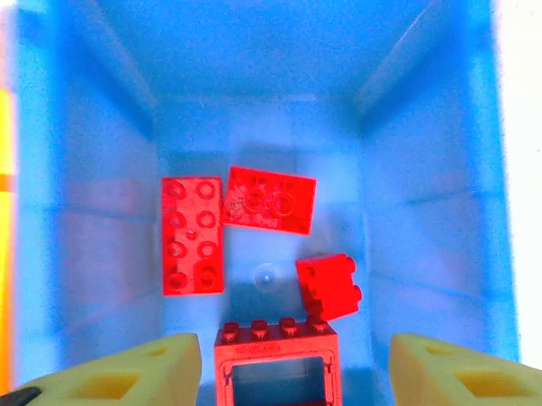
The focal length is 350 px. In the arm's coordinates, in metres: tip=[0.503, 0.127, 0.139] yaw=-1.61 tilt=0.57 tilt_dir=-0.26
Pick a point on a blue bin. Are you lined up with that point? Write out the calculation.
Blue bin: pixel (270, 63)
Going straight down, the gripper lands at: (266, 297)
Gap right in the image ≈ -0.001 m
Gap up in the image ≈ 0.120 m
Image right, in the arm's axes = (cos(yaw), sin(yaw)) = (cos(-1.61), sin(-1.61)) = (-0.039, -0.999)
Image up, in the arm's axes = (-sin(yaw), cos(yaw)) = (0.999, -0.039)
Move = gap right × image right + gap up × image up = -0.001 × (-0.039, -0.999) + 0.120 × (0.999, -0.039) = (0.120, -0.004) m
New position = tip + move = (0.503, 0.127) + (0.120, -0.004) = (0.623, 0.123) m
Distance to move = √(0.120² + (-0.004)²) = 0.120 m
Lined up (within 0.02 m)? 0.120 ≥ 0.02, so no
